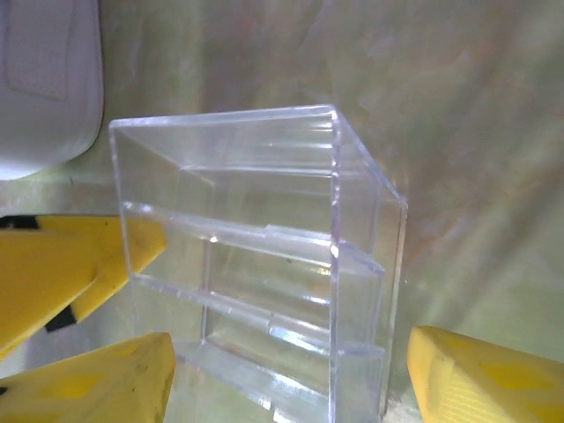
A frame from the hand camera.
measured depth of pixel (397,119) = 5.4 in.
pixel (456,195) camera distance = 4.9 in.
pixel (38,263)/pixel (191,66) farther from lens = Pixel (191,66).
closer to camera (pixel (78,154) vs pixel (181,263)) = Pixel (181,263).
